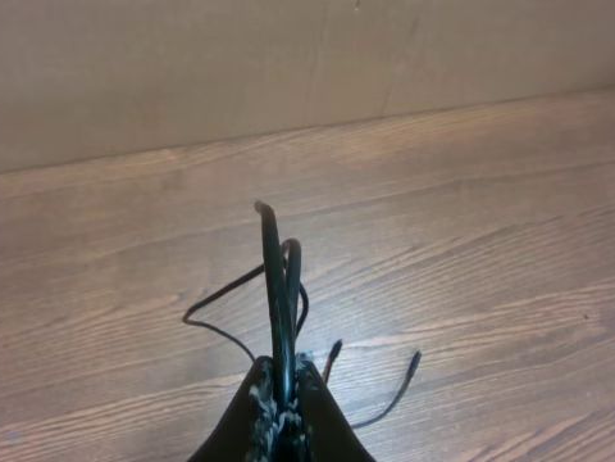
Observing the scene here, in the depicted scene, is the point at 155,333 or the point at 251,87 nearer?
the point at 155,333

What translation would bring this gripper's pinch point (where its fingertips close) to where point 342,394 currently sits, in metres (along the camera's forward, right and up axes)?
(0.445, 0.050, -0.178)

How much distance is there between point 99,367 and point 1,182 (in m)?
0.34

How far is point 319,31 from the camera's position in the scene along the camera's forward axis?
1.879ft

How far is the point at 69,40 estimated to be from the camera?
1.588ft

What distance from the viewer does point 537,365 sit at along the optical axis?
59.0 centimetres

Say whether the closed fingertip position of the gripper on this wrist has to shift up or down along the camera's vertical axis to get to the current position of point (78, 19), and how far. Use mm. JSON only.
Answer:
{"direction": "up", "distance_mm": 277}

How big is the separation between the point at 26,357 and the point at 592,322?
0.79 metres

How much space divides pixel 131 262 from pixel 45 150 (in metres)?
0.23

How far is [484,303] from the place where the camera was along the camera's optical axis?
24.55 inches

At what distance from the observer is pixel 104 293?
562 mm

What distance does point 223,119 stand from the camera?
66.9 cm

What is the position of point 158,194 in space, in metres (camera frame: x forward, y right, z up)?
(0.643, -0.234, 0.057)

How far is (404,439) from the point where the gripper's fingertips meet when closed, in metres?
0.50

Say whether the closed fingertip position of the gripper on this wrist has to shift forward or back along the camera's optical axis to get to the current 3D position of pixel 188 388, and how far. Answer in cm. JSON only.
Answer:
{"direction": "forward", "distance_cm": 42.5}

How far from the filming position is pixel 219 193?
2.157 ft

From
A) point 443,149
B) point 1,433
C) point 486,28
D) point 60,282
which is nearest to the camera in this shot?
point 1,433

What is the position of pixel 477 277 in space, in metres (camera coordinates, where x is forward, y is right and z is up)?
(0.641, 0.257, -0.071)

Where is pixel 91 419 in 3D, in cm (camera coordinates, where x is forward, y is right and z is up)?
(49.0, -26.2, -22.7)

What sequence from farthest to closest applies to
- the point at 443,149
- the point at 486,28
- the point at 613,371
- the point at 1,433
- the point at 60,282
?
the point at 443,149, the point at 486,28, the point at 613,371, the point at 60,282, the point at 1,433

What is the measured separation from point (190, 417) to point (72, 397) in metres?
0.15

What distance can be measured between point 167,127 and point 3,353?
0.39 meters

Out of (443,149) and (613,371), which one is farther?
(443,149)

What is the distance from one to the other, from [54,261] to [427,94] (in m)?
0.67

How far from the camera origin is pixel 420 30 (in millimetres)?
620

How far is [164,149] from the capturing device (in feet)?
2.25

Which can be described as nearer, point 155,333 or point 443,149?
point 155,333
